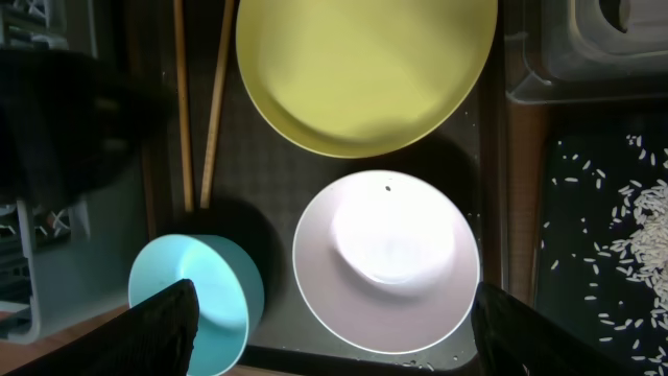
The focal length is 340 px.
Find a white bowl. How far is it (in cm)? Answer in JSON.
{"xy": [386, 260], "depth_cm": 25.9}
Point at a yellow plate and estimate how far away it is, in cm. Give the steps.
Location: (362, 67)
Endpoints: (243, 78), (476, 78)
Apparent size = 476 - 243 = 233 px
True size ~ 17.0 cm
Distance from the camera = focal length * true size / apparent size = 340 * 17.0 / 233 = 24.8 cm
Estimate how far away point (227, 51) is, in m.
0.290
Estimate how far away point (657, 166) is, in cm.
20.3
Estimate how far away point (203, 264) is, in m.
0.314
